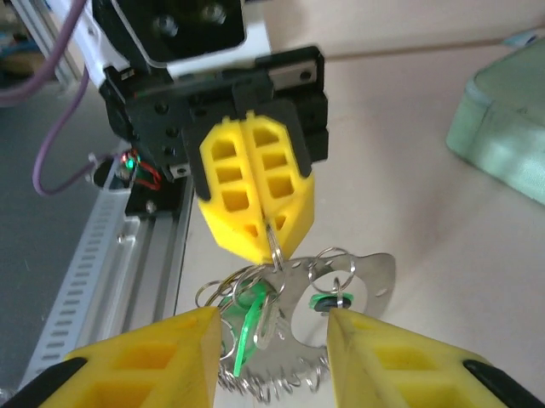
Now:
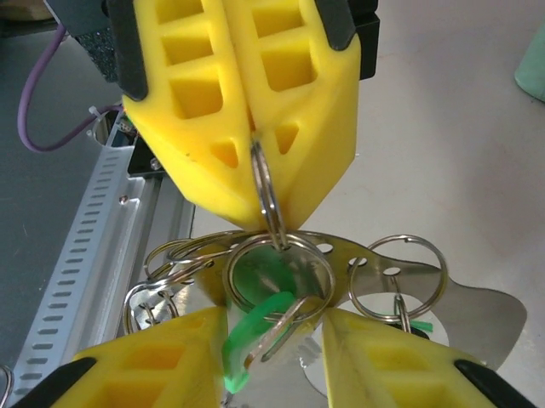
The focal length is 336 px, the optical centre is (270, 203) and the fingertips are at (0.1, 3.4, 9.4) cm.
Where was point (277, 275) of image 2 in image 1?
[261, 281]
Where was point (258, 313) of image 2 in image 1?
[252, 312]
